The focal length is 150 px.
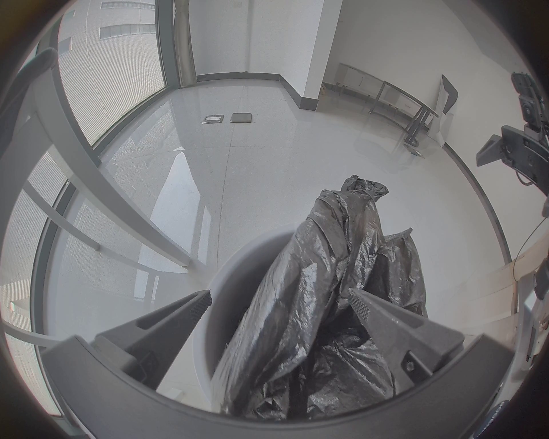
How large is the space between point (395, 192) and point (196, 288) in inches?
34.14

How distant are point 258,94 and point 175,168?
111.6 cm

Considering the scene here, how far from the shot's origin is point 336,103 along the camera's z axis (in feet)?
4.063

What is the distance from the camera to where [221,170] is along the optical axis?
0.514 meters

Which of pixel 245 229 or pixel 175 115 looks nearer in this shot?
pixel 245 229

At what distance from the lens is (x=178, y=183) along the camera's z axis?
46.2 centimetres

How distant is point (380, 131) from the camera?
100.3 cm

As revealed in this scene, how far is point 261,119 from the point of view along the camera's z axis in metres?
0.765

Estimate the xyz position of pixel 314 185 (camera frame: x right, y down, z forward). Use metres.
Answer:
(0.148, -0.127, 0.523)

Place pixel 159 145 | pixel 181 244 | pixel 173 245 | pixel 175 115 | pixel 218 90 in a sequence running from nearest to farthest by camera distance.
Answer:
pixel 173 245 < pixel 181 244 < pixel 159 145 < pixel 175 115 < pixel 218 90

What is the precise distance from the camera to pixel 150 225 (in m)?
0.197

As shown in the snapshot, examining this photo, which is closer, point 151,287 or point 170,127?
point 151,287

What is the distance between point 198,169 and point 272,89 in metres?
1.390

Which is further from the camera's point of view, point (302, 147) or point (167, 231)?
point (302, 147)

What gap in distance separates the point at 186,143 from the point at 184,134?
0.109 meters

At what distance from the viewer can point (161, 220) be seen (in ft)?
1.264

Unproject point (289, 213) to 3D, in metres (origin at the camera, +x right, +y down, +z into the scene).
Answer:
(0.045, -0.023, 0.448)

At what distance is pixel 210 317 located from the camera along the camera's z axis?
9.6cm

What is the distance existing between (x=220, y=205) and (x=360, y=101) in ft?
8.143

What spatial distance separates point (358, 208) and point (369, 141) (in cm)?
102.2

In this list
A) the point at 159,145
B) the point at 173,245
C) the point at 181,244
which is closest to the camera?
the point at 173,245

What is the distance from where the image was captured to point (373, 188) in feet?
1.043

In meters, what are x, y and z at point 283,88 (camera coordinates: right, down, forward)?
(0.096, -1.453, 1.283)
